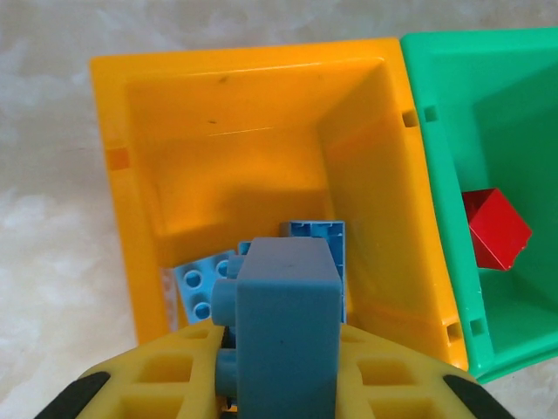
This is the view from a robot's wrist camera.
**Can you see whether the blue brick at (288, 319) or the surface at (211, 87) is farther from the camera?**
surface at (211, 87)

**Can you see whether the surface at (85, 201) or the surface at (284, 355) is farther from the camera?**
surface at (85, 201)

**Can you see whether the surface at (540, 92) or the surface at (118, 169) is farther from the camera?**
surface at (540, 92)

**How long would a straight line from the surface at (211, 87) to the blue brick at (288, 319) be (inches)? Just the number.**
4.1

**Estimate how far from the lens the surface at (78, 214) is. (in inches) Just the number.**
7.0

